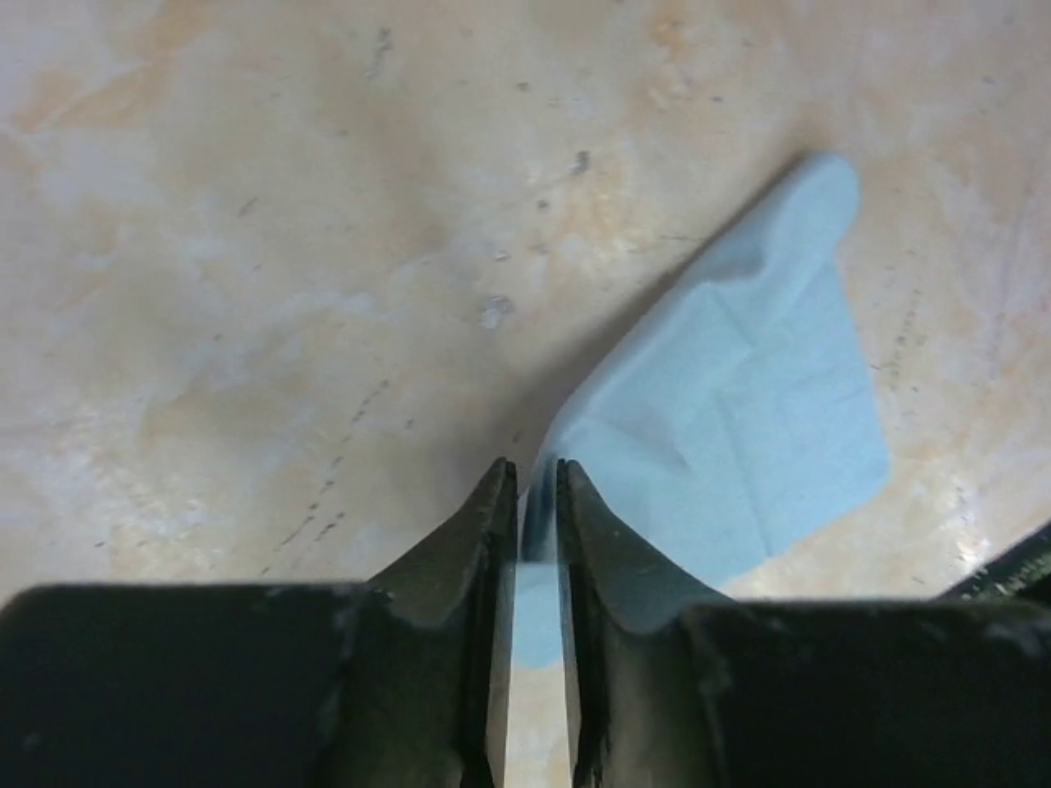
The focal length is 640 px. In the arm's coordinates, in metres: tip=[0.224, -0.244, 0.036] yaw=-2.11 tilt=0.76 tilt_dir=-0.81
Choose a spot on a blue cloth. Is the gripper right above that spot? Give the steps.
Blue cloth: pixel (739, 396)
Going straight down, the gripper lands at: (516, 453)
Gap right in the image: about 0.067 m
Gap up in the image: about 0.012 m
Image right, in the arm's axes = (cos(yaw), sin(yaw)) = (cos(-2.11), sin(-2.11)) = (-0.513, -0.858)
Image up, in the arm's axes = (-sin(yaw), cos(yaw)) = (0.858, -0.513)
Move = gap right * image right + gap up * image up = 0.067 * (-0.513, -0.858) + 0.012 * (0.858, -0.513) = (-0.024, -0.064) m
Goal = tip + move = (0.224, -0.244) + (-0.024, -0.064) = (0.200, -0.308) m
Distance to move = sqrt((-0.024)^2 + (-0.064)^2) = 0.068 m
Lined up (within 0.02 m)? 0.068 >= 0.02, so no
